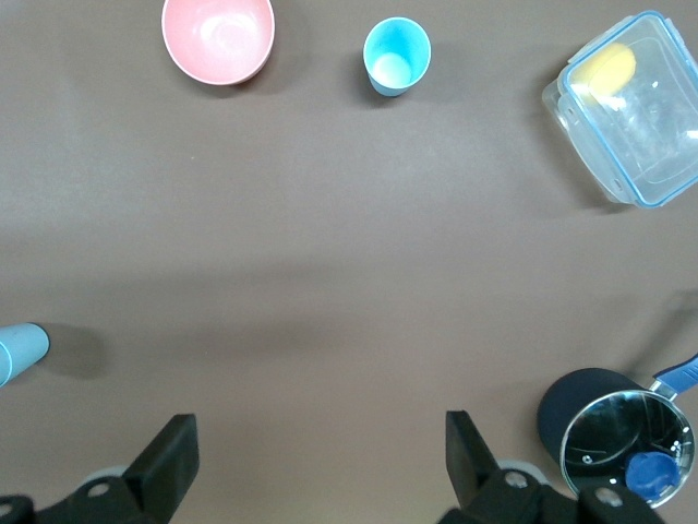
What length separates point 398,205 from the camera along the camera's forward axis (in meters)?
0.582

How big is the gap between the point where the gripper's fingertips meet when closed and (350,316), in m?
0.441

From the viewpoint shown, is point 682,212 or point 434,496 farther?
point 434,496

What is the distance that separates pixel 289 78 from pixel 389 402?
0.476 m

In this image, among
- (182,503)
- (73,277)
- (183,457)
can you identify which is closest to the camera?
(183,457)

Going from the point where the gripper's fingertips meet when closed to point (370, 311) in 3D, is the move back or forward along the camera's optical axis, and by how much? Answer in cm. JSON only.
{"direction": "forward", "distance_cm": 43.9}

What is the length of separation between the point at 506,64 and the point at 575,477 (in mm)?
555

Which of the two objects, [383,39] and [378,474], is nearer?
[383,39]

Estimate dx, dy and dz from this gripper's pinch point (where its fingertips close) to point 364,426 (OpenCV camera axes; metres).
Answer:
(0.030, 0.182, 0.463)

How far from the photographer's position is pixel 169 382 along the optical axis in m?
0.622

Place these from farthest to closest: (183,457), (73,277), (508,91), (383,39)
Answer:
(73,277)
(508,91)
(383,39)
(183,457)

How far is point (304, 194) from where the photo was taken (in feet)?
1.910

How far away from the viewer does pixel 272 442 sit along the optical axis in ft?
2.075

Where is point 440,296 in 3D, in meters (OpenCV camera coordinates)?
(0.125, 0.046, 0.599)

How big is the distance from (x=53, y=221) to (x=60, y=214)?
1.4 cm

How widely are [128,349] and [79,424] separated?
0.144m

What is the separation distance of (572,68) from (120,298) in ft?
2.188

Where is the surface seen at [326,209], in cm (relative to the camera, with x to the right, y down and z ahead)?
(-3.5, -7.5, 58.4)

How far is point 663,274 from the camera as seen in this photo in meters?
0.589

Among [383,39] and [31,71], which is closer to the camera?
[383,39]

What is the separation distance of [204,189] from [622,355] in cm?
64.1

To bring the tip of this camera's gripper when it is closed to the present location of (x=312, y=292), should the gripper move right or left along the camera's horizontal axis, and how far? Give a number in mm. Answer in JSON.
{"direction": "left", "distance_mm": 45}

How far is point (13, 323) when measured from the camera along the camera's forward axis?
61.1 centimetres

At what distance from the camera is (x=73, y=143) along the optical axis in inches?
22.71

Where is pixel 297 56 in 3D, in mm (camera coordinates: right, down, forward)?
(-72, -275, 557)

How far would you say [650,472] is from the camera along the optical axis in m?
0.506

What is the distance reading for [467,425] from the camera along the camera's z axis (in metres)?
0.136
